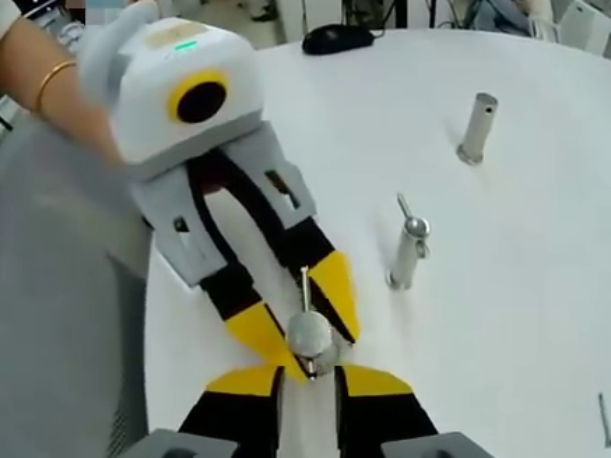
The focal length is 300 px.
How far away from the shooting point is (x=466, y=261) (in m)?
0.19

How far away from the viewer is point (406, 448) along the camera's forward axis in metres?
0.06

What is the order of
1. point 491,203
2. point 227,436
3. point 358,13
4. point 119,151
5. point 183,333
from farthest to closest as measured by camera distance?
point 358,13, point 491,203, point 183,333, point 119,151, point 227,436

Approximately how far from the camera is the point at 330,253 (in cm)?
14.8

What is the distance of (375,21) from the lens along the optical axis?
195.2cm

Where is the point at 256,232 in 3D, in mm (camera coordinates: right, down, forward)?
(-37, 3, 224)

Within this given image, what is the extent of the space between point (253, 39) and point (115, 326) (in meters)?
2.90

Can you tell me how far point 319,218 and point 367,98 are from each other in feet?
0.55

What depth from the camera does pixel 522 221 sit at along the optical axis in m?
0.19

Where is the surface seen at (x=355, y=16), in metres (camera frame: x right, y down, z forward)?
(0.417, -1.740, 1.937)

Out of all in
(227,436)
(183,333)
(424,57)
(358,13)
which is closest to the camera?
(227,436)

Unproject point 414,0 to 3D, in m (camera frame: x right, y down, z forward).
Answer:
(0.718, -1.499, 1.411)

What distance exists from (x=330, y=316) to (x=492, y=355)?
0.11m

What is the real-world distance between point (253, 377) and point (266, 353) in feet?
0.12

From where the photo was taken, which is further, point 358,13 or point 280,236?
point 358,13

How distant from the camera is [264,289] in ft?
0.65

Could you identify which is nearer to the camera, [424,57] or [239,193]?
[239,193]

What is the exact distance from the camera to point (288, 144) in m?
0.28

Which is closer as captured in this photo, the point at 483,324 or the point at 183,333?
the point at 483,324

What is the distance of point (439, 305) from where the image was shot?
0.568 feet

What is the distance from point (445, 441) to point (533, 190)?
0.804ft

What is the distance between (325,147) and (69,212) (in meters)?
0.24

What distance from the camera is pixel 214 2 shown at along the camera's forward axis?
393.7 centimetres
